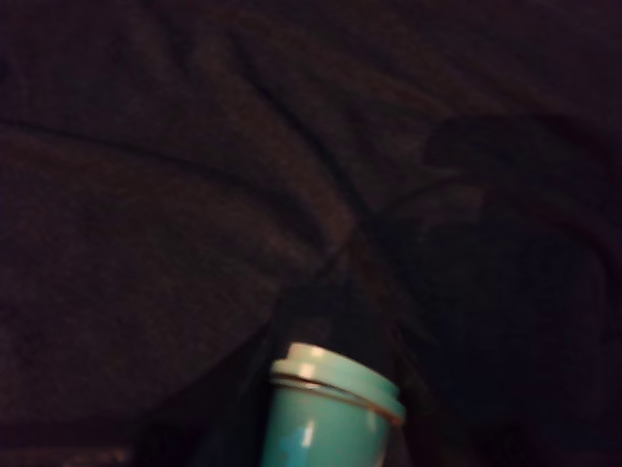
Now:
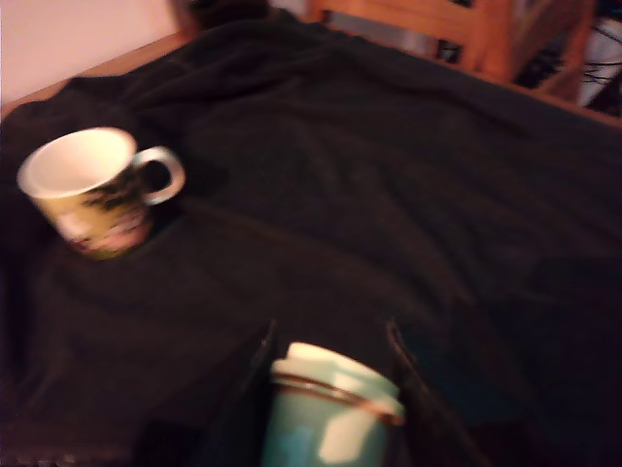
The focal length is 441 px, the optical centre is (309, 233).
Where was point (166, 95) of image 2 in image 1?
out of view
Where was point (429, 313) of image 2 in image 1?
[300, 246]
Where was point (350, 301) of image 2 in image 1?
[187, 244]
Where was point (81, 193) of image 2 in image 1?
out of view
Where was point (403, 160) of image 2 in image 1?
[262, 22]
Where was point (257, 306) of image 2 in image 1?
[44, 274]
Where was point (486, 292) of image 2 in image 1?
[377, 203]
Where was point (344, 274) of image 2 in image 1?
[179, 205]
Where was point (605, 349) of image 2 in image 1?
[534, 262]
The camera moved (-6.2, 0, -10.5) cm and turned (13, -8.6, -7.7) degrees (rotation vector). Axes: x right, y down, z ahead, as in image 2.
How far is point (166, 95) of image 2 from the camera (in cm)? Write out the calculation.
In image 1: out of view, so can't triangulate
Estimated depth ~ 51.5 cm
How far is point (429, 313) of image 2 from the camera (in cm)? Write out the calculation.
In image 1: (300, 246)
Lens distortion: small
Corrected for the turn = (300, 246) rotated by (-13, 8.6, 7.7) degrees = (359, 352)
Shift in x = 359 - 429 = -70 px
Pixels from centre = 359 - 309 = 50 px
Depth = (focal length * move right - pixels from centre * move ahead) / shift = (441 * (-6.2) - 50 * (-10.5)) / (-70) = (-2734.2 - (-525)) / (-70) = -2209.2 / (-70) = 31.6 cm
